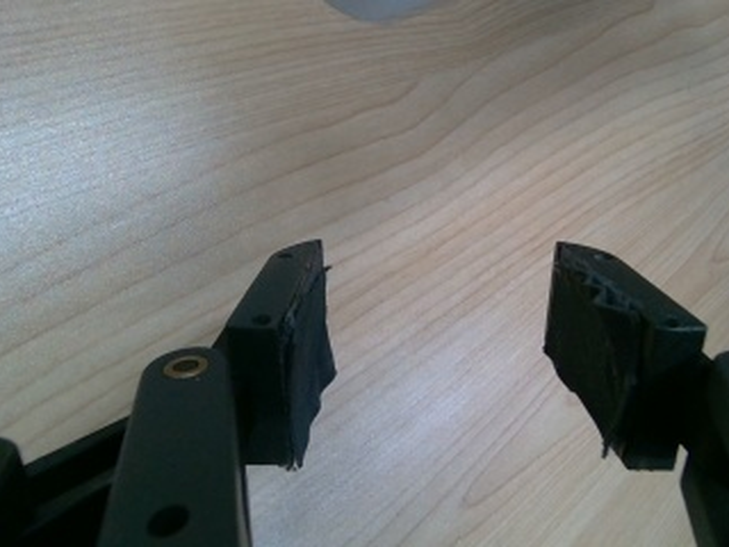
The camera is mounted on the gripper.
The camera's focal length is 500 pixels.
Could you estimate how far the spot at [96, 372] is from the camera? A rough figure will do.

11 centimetres, roughly.

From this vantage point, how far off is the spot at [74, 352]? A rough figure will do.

About 11 centimetres.

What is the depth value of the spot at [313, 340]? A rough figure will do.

Roughly 9 centimetres.

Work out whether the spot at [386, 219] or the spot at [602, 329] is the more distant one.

The spot at [386, 219], it's more distant.

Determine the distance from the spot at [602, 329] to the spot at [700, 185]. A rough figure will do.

It's about 21 centimetres.

